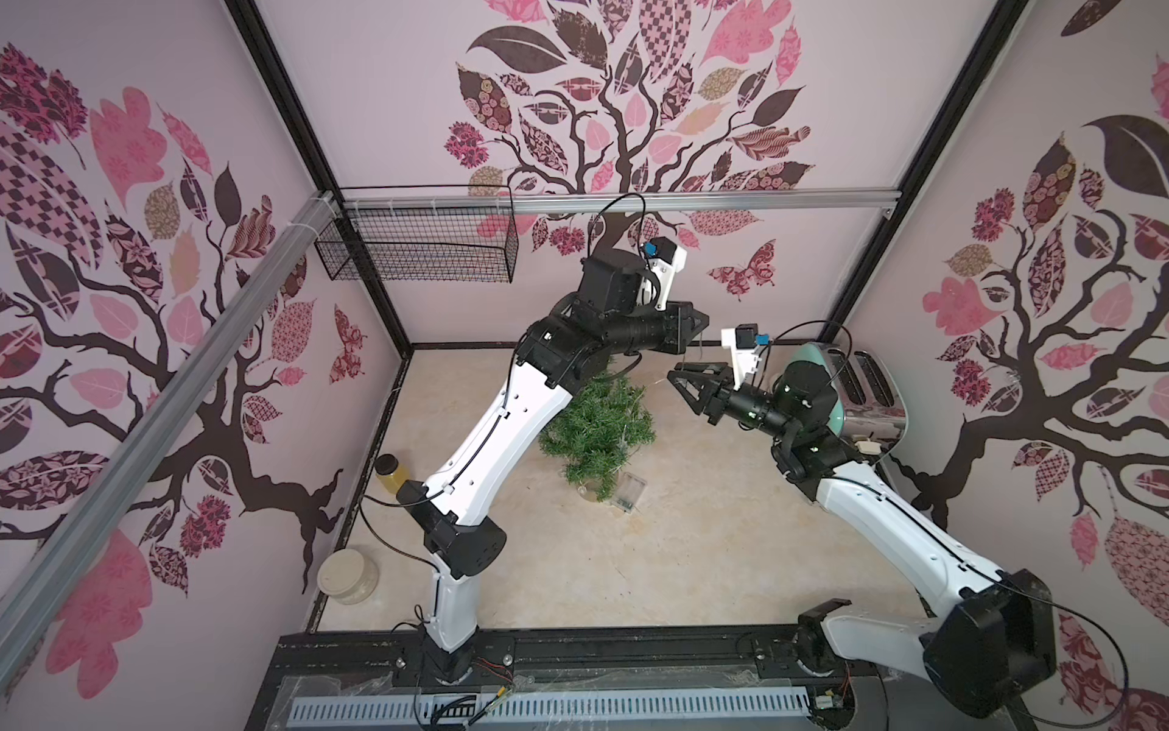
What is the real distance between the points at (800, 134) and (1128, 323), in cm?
58.5
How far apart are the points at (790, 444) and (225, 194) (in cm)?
91.4
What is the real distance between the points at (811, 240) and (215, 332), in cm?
118.6
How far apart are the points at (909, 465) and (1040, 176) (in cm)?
57.1
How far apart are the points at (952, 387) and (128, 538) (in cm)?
129.6
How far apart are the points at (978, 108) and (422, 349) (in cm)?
132.9
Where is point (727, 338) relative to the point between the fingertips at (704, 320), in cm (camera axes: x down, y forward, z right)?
2.8, -1.4, 3.1
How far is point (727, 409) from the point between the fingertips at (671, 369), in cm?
10.9
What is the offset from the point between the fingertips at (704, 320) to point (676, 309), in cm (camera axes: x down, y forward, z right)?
0.0, -9.5, -5.7
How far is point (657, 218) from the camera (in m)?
1.01
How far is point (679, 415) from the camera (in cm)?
107.9
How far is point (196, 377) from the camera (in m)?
0.59
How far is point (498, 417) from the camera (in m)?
0.47
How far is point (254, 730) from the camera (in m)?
0.70
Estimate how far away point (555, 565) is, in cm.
86.2
